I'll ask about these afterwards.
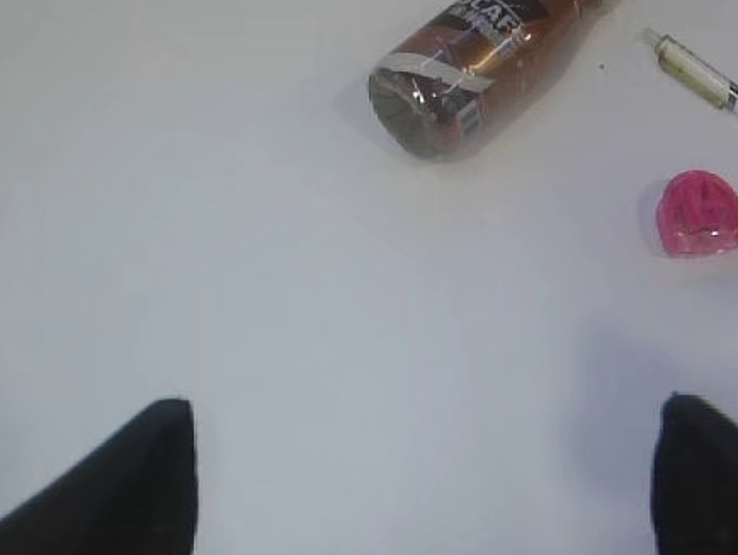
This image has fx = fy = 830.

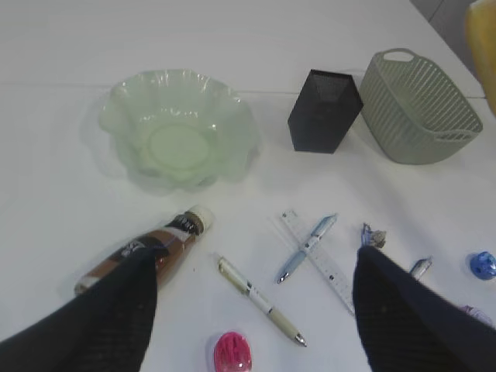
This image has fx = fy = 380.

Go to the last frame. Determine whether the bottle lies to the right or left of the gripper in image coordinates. Left
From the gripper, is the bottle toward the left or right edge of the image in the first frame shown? Right
